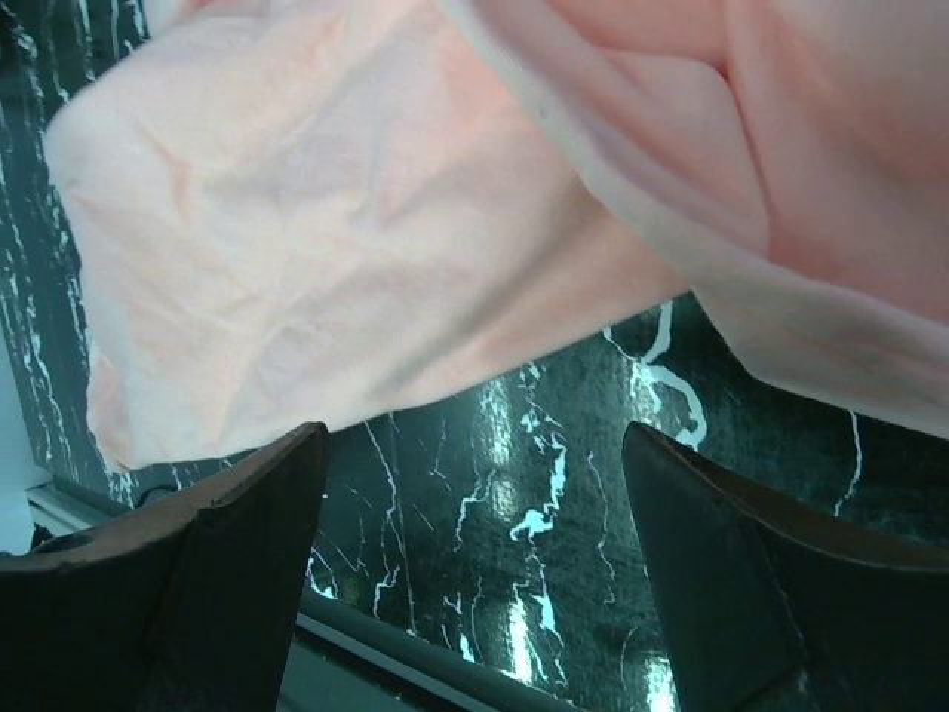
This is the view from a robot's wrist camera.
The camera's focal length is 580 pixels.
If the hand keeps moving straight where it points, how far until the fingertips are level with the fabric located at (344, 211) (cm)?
11.4 cm
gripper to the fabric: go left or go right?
Left
